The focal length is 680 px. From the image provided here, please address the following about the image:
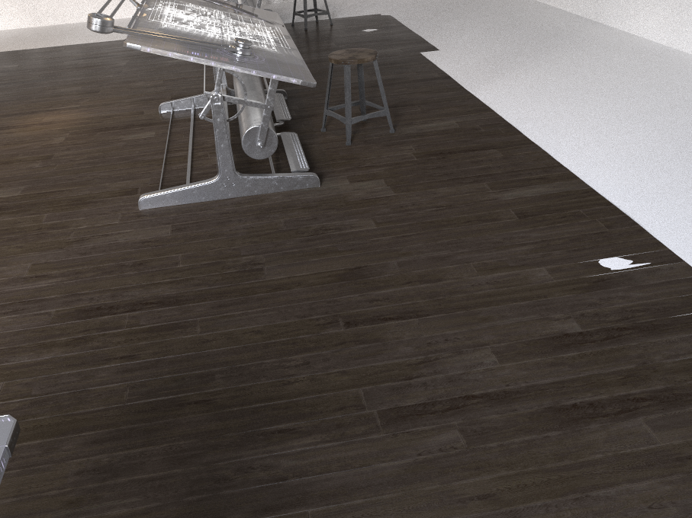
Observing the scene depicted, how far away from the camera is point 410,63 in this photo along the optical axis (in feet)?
19.2

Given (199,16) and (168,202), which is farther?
(199,16)

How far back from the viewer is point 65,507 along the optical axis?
1.91 m

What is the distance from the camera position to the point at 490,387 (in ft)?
7.36

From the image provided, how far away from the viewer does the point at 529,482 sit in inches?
75.1

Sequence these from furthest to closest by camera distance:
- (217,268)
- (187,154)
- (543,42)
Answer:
1. (543,42)
2. (187,154)
3. (217,268)

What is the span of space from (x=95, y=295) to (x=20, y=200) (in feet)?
4.26

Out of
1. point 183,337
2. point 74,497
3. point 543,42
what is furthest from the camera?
point 543,42

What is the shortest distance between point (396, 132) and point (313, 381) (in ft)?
8.03

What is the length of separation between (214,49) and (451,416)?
2192 mm

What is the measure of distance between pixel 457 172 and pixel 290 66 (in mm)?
1091

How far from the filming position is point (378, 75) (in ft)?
13.7

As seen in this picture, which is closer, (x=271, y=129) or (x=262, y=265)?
(x=262, y=265)

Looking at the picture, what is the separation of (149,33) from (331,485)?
231cm

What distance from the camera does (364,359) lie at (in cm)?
240

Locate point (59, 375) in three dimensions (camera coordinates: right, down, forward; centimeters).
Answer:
(-102, 41, 241)

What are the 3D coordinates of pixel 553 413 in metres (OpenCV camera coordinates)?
(0.64, 0.47, 2.13)

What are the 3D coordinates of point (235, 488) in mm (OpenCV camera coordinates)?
(-312, 645, 1940)

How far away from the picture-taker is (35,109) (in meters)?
5.35

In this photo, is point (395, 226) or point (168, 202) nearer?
point (395, 226)

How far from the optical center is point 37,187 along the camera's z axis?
3.92 meters

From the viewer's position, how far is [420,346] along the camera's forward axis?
2.45m

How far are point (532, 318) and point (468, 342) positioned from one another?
28cm
